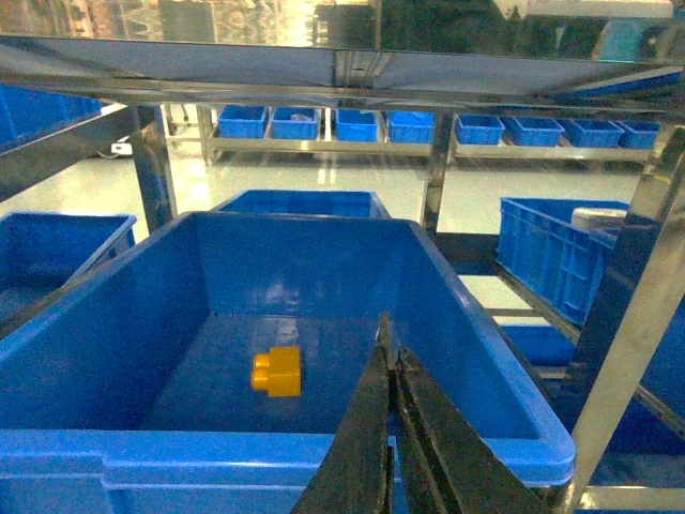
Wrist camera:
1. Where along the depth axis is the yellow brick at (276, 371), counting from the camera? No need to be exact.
51cm
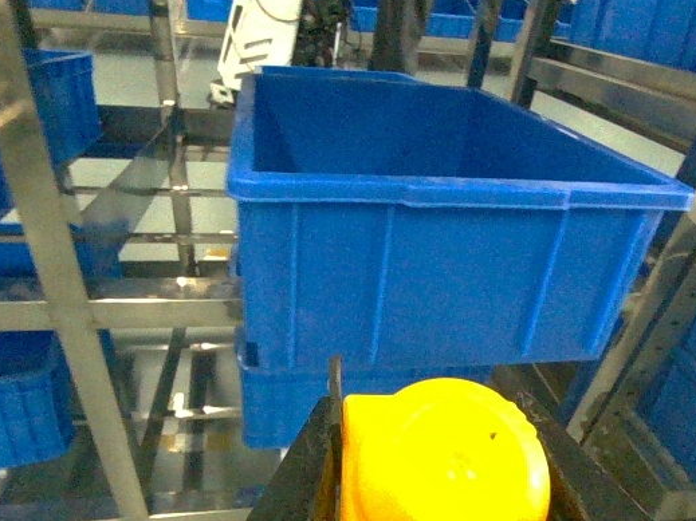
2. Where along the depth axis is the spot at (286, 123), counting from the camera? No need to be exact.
82cm
